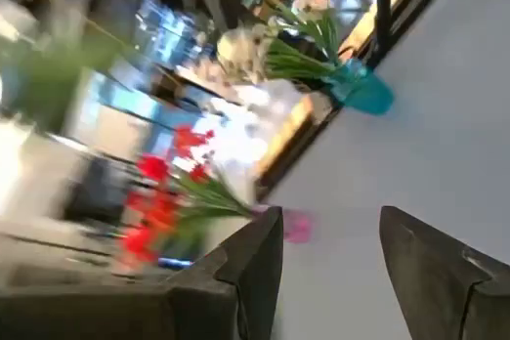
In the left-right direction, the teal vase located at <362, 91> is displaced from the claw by 3.4 inches to the right.
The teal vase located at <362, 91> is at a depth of 20.4 inches.
